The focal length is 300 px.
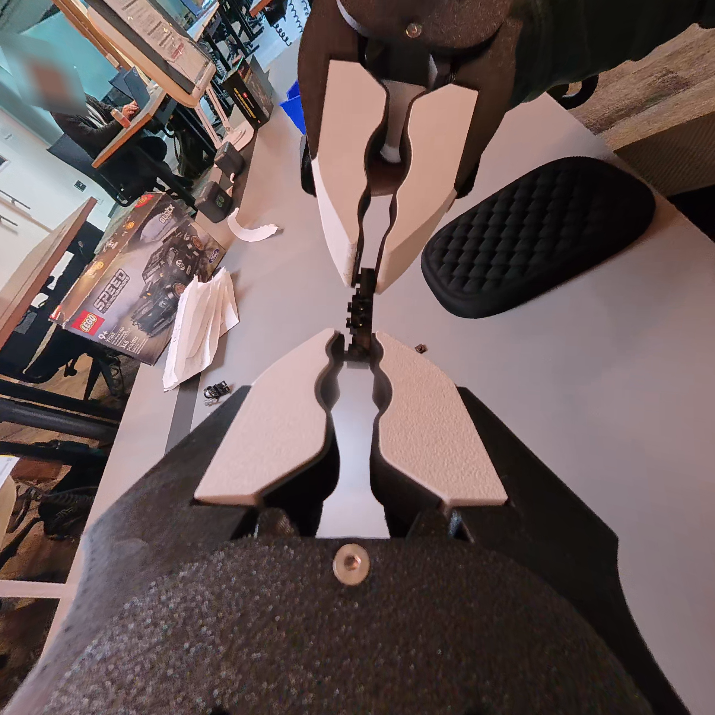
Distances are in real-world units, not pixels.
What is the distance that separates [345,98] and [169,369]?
0.464 meters

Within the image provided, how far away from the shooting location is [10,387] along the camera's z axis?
1075 mm

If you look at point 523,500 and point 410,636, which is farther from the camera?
point 523,500

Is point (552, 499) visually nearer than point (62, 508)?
Yes

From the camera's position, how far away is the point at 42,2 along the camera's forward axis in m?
3.645

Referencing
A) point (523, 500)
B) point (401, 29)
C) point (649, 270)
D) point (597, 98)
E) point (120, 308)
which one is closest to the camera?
point (523, 500)

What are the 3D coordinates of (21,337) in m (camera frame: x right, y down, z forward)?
(-1.500, -0.089, 1.341)

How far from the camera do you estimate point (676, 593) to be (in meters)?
0.158

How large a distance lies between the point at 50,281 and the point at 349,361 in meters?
2.560

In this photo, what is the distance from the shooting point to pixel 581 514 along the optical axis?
61 mm

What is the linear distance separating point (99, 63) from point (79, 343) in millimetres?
4286

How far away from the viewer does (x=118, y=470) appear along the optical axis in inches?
18.06

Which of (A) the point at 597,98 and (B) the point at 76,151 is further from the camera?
(B) the point at 76,151

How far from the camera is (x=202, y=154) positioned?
3602 mm

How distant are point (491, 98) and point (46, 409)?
66.8 cm

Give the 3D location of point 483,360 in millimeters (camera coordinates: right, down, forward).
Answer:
(110, 2, 263)

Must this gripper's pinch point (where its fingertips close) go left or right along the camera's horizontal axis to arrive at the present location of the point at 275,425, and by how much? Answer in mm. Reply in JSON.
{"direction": "left", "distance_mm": 21}

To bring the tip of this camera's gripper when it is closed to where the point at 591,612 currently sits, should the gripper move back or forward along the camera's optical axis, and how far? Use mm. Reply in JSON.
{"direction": "back", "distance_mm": 96}

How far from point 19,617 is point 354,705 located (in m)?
2.629

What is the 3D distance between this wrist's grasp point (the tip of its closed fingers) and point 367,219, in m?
0.344

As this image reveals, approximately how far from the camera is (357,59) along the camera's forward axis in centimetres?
13.1

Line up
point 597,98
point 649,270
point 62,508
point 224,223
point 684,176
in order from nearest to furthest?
point 649,270, point 684,176, point 224,223, point 597,98, point 62,508

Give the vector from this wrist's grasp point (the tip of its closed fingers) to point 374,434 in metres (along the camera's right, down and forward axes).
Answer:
(0.006, 0.029, -0.065)

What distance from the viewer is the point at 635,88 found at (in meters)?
1.181

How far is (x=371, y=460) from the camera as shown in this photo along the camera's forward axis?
0.243 ft

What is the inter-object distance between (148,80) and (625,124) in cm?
450.0

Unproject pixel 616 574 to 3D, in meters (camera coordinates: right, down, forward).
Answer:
(0.048, 0.040, 0.055)
